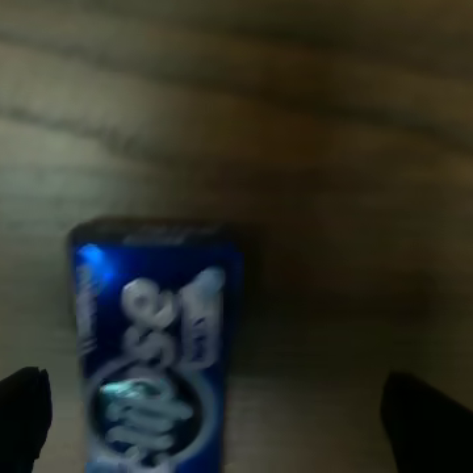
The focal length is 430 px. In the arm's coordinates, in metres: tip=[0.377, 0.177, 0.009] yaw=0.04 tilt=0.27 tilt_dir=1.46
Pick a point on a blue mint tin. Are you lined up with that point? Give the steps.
Blue mint tin: pixel (158, 268)
Where the gripper would land: (222, 372)
Gap right in the picture ≈ -0.014 m
Gap up in the picture ≈ 0.025 m
Picture right, in the arm's axes = (cos(yaw), sin(yaw)) = (cos(0.04), sin(0.04)) = (0.999, 0.040)
Picture up, in the arm's axes = (-sin(yaw), cos(yaw)) = (-0.040, 0.999)
Move = gap right * picture right + gap up * picture up = -0.014 * (0.999, 0.040) + 0.025 * (-0.040, 0.999) = (-0.015, 0.024) m
Goal = tip + move = (0.377, 0.177) + (-0.015, 0.024) = (0.362, 0.201) m
Length of the move = sqrt((-0.015)^2 + 0.024^2) = 0.028 m
Lined up (within 0.02 m)? 0.028 >= 0.02, so no
